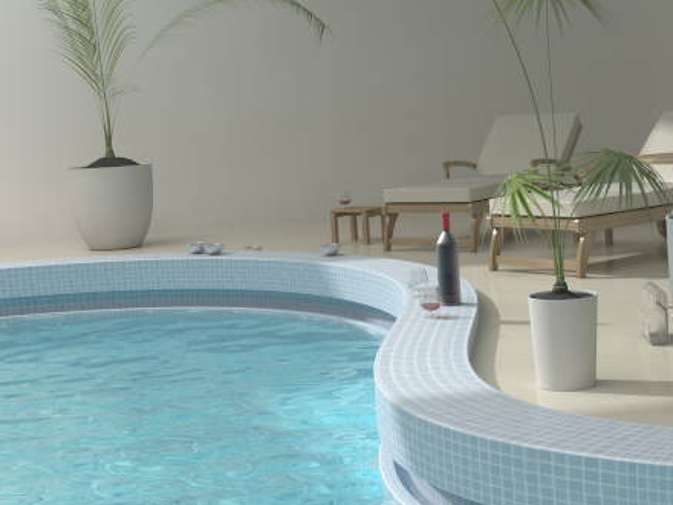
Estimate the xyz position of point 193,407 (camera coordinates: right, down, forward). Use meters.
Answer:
(-0.63, 0.69, 6.05)

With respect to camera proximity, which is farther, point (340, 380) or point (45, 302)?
point (45, 302)

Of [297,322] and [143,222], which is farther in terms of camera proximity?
[143,222]

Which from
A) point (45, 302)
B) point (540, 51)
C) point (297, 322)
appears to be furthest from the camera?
point (540, 51)

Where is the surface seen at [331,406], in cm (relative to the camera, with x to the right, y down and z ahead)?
(-2, 67, 588)

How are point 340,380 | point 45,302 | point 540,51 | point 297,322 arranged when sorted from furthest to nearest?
point 540,51, point 45,302, point 297,322, point 340,380

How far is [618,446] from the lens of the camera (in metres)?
3.64

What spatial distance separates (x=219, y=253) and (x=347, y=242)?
128 centimetres

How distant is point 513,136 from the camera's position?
1038cm

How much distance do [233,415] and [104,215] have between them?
16.2 feet

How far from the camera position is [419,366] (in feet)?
16.1

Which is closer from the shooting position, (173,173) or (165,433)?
(165,433)

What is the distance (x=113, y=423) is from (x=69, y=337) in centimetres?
244

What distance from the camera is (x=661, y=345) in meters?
5.40

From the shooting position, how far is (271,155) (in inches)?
475

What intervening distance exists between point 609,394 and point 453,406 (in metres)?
0.68

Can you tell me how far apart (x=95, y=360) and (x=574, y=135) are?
443cm

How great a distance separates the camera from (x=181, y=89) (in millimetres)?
11788

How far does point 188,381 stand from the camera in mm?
6632

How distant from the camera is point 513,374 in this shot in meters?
5.05

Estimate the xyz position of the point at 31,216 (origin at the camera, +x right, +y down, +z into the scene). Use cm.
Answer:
(-254, -30, 1153)

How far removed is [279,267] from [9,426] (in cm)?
294

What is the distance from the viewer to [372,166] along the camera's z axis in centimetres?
1234
